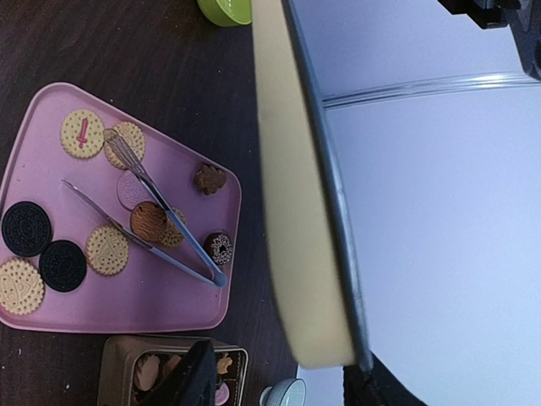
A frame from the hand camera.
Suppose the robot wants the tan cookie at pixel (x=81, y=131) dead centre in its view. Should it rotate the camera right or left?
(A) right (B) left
(B)
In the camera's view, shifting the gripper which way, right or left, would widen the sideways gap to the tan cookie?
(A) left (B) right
(B)
